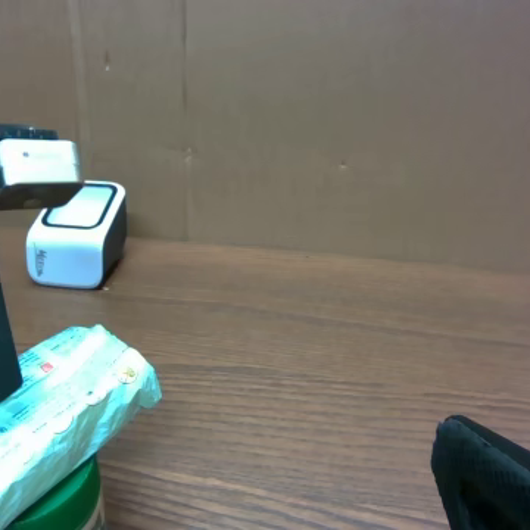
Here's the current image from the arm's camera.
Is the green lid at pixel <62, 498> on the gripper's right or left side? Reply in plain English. Aligning the TCP with the green lid at pixel <62, 498> requires a shift to the left.
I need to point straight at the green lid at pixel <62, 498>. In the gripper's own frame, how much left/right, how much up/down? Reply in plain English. The sideways and vertical offset from the gripper's axis to the green lid at pixel <62, 498> is 0.058 m to the left and 0.092 m down.
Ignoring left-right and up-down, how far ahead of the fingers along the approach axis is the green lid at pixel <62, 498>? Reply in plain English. Along where the gripper points, the separation between its tips and the green lid at pixel <62, 498> is 0.060 m.
